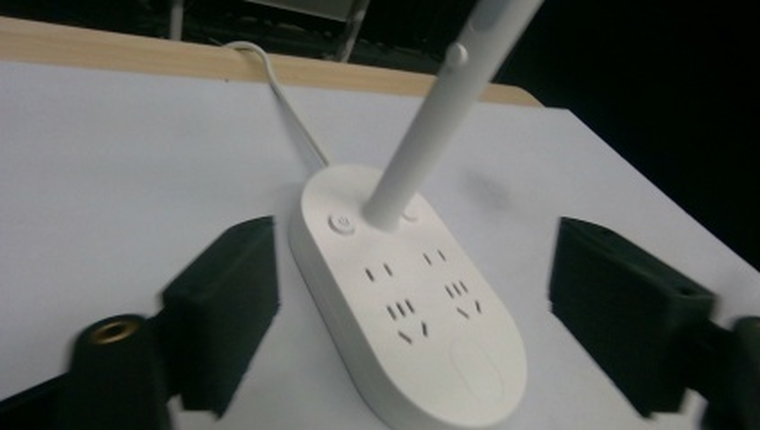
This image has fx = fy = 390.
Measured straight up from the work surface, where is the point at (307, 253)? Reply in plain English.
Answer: Relative to the work surface, the height of the point at (307, 253) is 0.7 inches.
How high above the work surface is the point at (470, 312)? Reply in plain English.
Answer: Relative to the work surface, the height of the point at (470, 312) is 1.2 inches.
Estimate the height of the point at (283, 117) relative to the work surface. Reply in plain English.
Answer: The point at (283, 117) is 0.0 inches above the work surface.
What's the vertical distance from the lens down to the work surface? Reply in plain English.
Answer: The lens's height over the work surface is 7.4 inches.
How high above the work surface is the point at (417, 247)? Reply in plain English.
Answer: Measured up from the work surface, the point at (417, 247) is at 1.2 inches.
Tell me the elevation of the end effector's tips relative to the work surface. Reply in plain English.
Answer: The fingertips are 4.6 inches off the work surface.
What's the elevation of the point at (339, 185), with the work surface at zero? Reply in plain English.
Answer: Measured up from the work surface, the point at (339, 185) is at 1.2 inches.
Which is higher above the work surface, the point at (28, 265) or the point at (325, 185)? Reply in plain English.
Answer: The one that's higher is the point at (325, 185).
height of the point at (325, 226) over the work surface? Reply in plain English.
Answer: The point at (325, 226) is 1.2 inches above the work surface.
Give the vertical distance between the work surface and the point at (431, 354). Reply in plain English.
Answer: Relative to the work surface, the height of the point at (431, 354) is 1.2 inches.
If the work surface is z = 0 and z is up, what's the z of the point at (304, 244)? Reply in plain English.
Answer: Relative to the work surface, the height of the point at (304, 244) is 0.7 inches.
